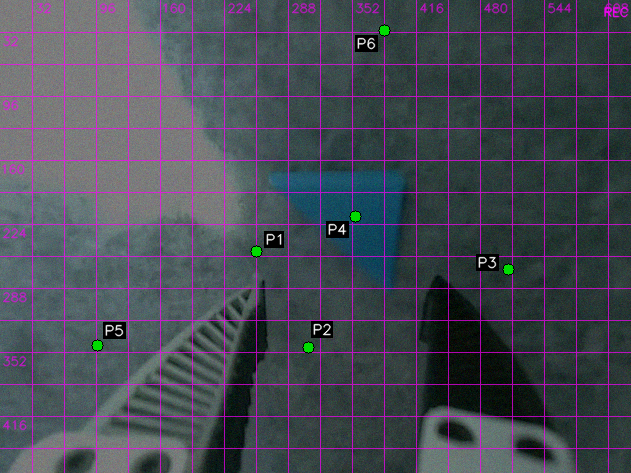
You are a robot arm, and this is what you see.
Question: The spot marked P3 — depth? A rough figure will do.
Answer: The camera is 5 inches from the spot marked P3.

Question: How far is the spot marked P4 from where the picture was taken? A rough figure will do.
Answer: 5 inches from the camera.

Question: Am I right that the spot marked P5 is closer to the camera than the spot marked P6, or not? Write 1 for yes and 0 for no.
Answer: 0

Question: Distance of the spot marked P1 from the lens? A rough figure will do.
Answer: I'd estimate 5 inches.

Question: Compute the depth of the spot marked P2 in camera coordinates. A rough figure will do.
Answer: Somewhere near 6 inches.

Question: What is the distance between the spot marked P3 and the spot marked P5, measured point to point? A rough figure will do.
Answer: 5 inches

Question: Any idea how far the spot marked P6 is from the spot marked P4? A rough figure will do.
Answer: I get 2 inches.

